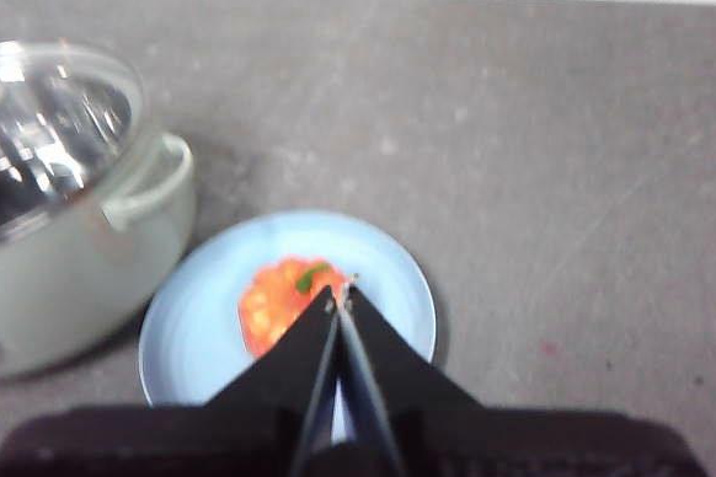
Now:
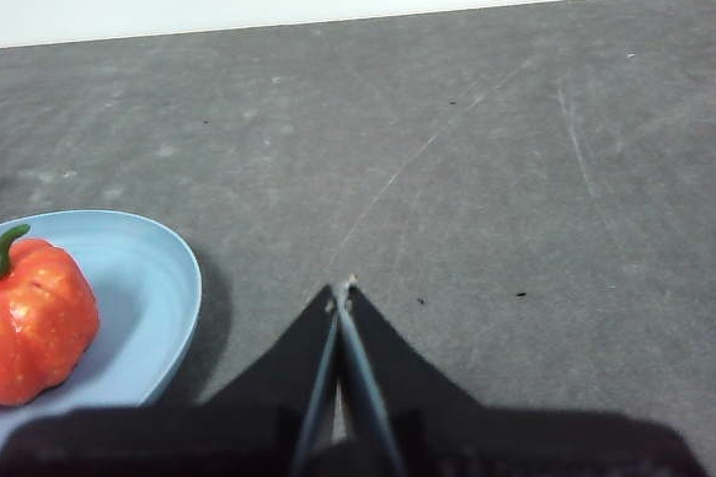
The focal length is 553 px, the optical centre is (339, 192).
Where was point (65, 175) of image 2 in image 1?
[308, 157]
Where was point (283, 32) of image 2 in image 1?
[494, 5]
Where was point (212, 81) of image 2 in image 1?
[425, 65]
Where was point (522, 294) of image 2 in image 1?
[699, 381]
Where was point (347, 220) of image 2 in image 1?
[549, 263]
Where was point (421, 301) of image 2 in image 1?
[609, 366]
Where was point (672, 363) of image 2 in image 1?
out of view
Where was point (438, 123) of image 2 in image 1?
[647, 164]
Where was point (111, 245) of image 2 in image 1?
[356, 247]
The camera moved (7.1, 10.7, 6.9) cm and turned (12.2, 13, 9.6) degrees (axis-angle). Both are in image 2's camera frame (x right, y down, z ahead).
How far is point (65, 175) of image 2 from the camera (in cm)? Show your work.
In image 1: (308, 157)
Lens distortion: small
Without the rotation = (308, 157) rotated by (-12.2, -13, -9.6) degrees = (182, 293)
Parallax in y = 293 - 175 = 118 px
Pixels from centre = 293 - 192 = 101 px
Depth = (focal length · move down - pixels from centre · move ahead) / parallax = (553 · 10.7 - 101 · 6.9) / 118 = (5917.1 - 696.9) / 118 = 5220.2 / 118 = 44.2 cm
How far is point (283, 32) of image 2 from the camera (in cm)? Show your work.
In image 1: (494, 5)
Lens distortion: small
Without the rotation = (494, 5) rotated by (-12.2, -13, -9.6) degrees = (340, 122)
Parallax in y = 122 - 32 = 90 px
Pixels from centre = 122 - 192 = -70 px
Depth = (focal length · move down - pixels from centre · move ahead) / parallax = (553 · 10.7 - (-70) · 6.9) / 90 = (5917.1 - (-483)) / 90 = 6400.1 / 90 = 71.1 cm
